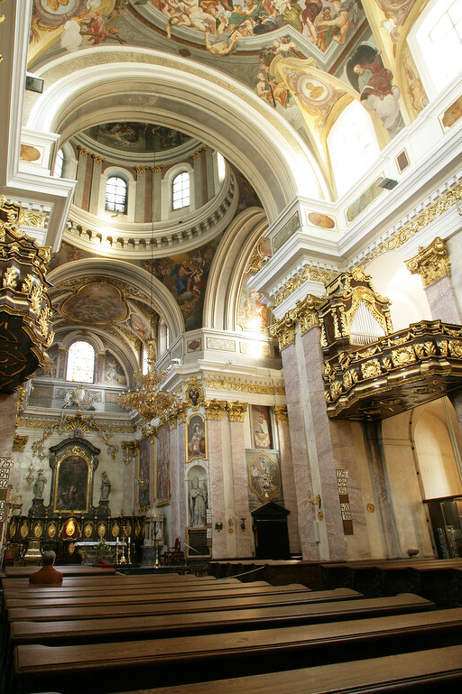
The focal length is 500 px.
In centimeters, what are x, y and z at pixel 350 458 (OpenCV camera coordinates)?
(232, 216, 1020)

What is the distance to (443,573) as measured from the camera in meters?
5.73

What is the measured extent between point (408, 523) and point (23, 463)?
15.7 meters

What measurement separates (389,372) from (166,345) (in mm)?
12212

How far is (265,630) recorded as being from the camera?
2.32 m

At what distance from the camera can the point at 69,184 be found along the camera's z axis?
30.2 feet

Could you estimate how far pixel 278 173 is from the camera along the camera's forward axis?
1253 centimetres

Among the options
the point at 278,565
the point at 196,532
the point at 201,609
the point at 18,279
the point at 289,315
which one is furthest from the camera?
the point at 196,532

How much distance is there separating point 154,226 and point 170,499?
32.0 feet

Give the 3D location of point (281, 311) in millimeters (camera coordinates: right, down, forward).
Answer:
(1218, -898, 12480)

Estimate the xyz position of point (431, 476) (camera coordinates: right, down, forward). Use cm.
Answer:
(448, 288, 1183)

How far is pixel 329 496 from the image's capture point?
10139mm

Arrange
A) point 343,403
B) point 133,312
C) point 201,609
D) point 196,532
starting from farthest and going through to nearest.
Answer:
point 133,312, point 196,532, point 343,403, point 201,609

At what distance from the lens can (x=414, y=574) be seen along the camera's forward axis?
5854mm

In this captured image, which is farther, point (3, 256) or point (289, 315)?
point (289, 315)

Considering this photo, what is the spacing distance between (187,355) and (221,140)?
7.36m

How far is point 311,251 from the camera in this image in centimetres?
1149

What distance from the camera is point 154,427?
19.7m

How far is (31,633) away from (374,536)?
29.5 ft

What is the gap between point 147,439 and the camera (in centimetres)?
2088

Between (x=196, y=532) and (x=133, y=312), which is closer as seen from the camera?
(x=196, y=532)

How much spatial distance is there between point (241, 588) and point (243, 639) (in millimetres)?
2419
